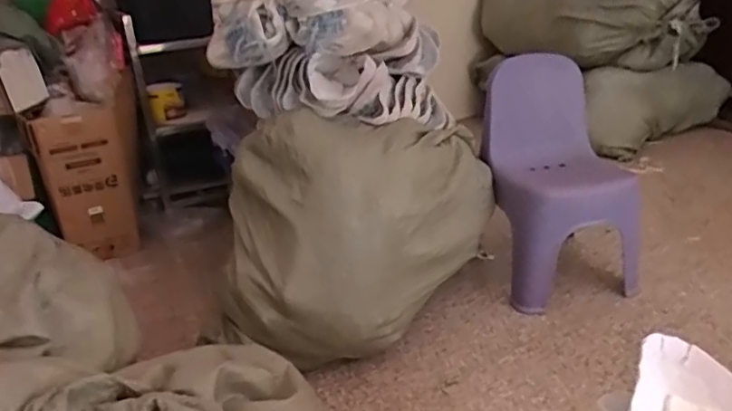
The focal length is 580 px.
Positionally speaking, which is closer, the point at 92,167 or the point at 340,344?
the point at 340,344

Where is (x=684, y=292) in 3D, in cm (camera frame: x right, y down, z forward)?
(79.8, 21.9, 144.5)

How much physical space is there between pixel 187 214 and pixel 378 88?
885 mm

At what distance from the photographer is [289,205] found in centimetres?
117.1

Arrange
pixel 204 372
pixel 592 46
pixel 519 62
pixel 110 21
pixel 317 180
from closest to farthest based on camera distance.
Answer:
pixel 204 372
pixel 317 180
pixel 519 62
pixel 110 21
pixel 592 46

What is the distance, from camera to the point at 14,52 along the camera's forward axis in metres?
1.764

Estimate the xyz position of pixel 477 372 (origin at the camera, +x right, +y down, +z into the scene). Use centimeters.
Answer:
(24.1, 36.0, 124.1)

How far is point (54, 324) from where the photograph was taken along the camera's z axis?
3.174 ft

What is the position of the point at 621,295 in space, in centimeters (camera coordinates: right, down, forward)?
(64.1, 22.6, 144.5)

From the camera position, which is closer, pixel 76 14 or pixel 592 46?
pixel 76 14

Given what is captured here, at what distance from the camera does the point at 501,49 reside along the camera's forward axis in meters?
2.399

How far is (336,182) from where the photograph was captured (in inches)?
45.23

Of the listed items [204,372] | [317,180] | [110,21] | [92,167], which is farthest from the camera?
[110,21]

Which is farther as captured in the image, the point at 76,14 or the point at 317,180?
the point at 76,14

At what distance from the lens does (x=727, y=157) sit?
7.024ft

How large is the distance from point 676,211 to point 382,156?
109.4cm

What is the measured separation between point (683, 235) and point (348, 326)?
1.050 meters

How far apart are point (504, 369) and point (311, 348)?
1.378ft

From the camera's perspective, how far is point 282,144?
1131 mm

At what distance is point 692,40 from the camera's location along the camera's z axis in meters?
2.111

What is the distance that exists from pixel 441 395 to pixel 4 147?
1.504m

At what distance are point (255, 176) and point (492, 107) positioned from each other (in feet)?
2.012

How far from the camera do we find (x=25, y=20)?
2.182m
